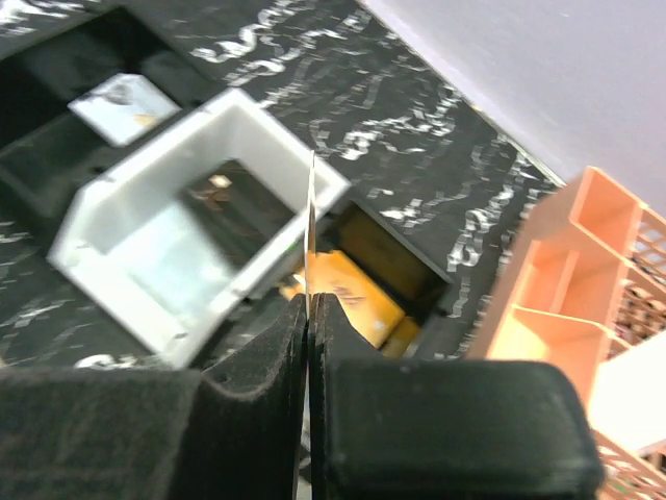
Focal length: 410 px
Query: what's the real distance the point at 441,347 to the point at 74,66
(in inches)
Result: 15.6
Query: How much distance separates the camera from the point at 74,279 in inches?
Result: 12.2
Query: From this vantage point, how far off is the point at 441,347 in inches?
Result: 15.0
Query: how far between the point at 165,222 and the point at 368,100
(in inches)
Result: 10.6
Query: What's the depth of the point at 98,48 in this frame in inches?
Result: 13.2
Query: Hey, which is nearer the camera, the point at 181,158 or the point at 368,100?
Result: point at 181,158
